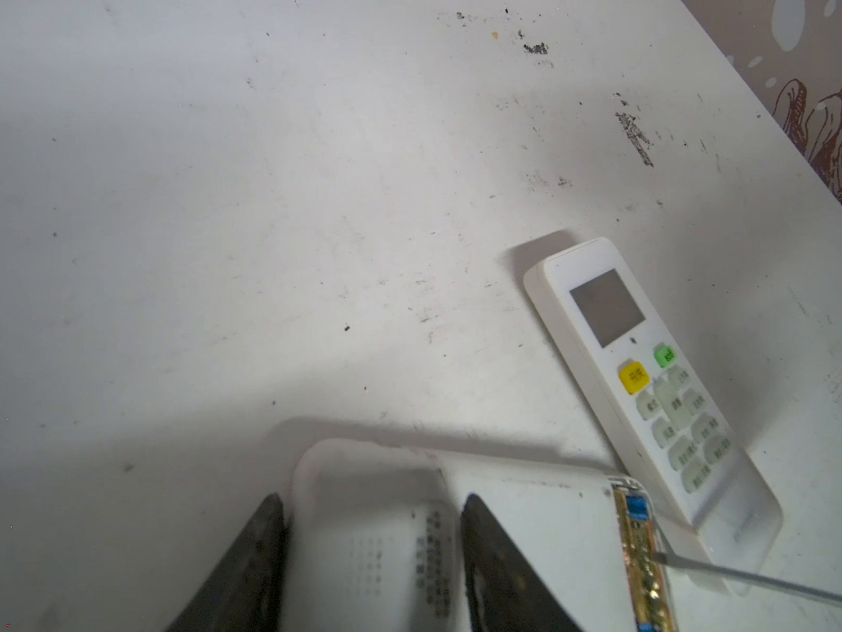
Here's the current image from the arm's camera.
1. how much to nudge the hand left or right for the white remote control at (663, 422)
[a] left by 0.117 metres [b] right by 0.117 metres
b
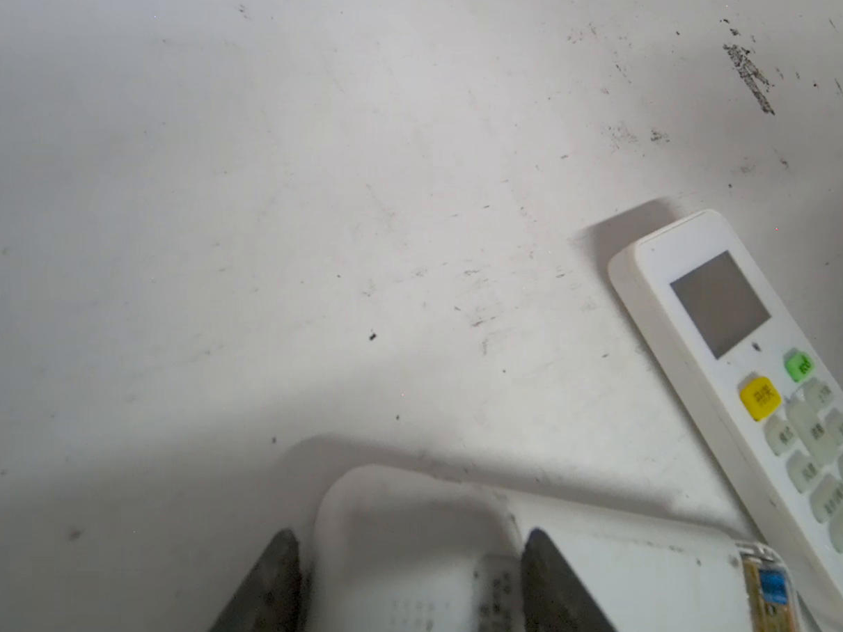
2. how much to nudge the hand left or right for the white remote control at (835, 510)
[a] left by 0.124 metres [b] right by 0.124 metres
b
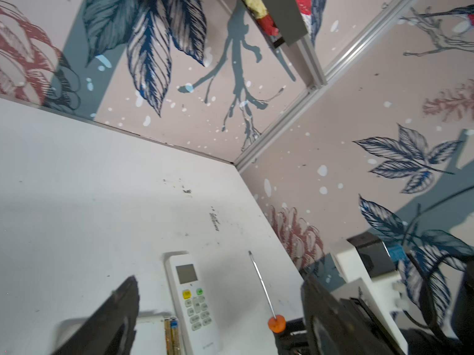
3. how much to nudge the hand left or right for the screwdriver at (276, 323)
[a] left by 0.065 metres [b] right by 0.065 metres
b
